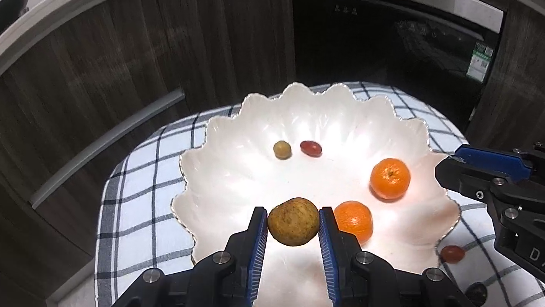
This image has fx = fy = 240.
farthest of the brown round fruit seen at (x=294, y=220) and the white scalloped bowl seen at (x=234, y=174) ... The white scalloped bowl.
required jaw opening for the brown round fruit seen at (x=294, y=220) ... 3 cm.
